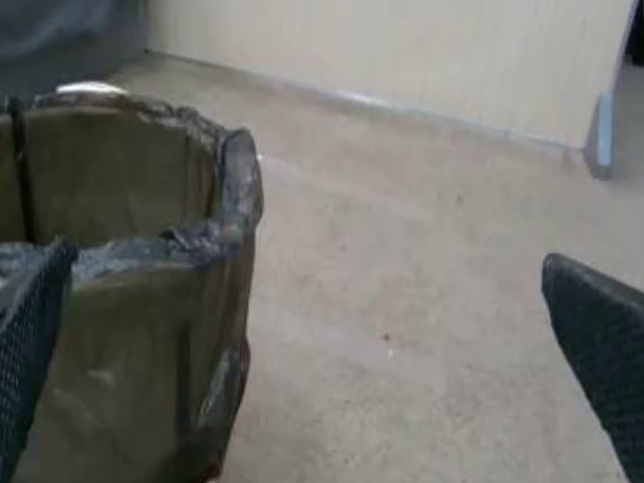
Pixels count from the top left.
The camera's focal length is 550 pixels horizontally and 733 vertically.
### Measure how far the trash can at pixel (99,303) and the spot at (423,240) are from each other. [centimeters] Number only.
73.8

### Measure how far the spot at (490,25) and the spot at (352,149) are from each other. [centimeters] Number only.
43.0

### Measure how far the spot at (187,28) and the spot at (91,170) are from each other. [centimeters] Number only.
114.2

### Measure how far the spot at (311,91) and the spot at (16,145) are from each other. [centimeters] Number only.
110.9

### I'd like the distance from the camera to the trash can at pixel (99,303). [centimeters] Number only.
28.1

